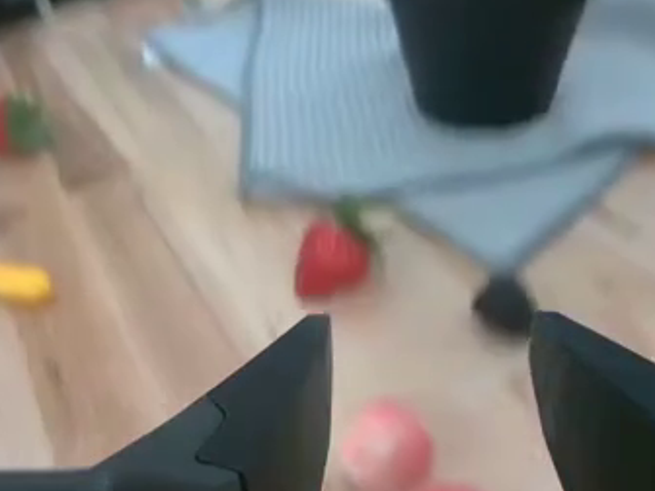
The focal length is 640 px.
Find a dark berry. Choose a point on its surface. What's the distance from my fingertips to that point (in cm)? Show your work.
Where the fingertips would meet: pixel (433, 335), depth ≈ 10.9 cm
Dark berry: pixel (503, 299), depth ≈ 24.8 cm
Ahead = object depth - fingertip depth = 24.8 - 10.9 = 13.9 cm
Right of the fingertips ≈ 4.1 cm
Down from the fingertips ≈ 1.0 cm
Distance = √(ahead² + right² + down²) = √(13.9² + 4.1² + 1.0²) = 14.5 cm
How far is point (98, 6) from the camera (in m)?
0.550
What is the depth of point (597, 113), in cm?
35.3
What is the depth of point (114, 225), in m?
0.329
